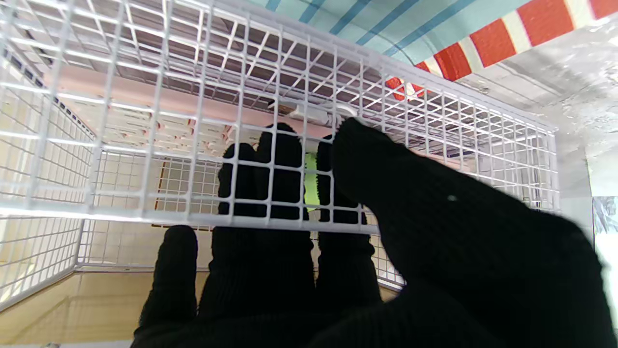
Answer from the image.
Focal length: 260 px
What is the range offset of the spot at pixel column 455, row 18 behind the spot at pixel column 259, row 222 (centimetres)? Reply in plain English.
Close to 5.8 cm.
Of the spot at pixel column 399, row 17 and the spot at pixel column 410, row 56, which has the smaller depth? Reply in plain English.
I'd say the spot at pixel column 399, row 17.
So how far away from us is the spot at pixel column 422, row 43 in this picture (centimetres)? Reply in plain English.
Around 17.6 cm.
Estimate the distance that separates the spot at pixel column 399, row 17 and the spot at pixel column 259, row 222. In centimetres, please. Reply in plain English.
14.6 cm
